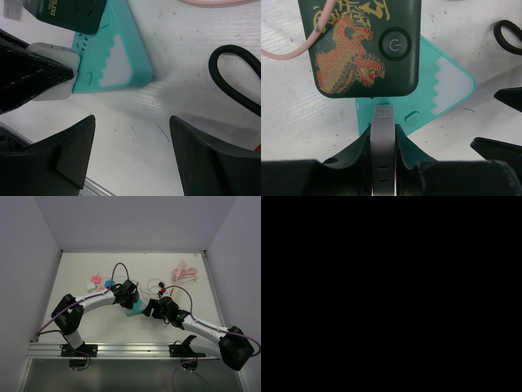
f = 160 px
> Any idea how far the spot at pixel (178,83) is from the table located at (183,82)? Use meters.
0.006
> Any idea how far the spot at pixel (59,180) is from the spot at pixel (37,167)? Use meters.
0.023
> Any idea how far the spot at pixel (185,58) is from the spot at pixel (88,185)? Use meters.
0.277
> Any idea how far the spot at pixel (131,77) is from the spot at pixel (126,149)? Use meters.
0.126
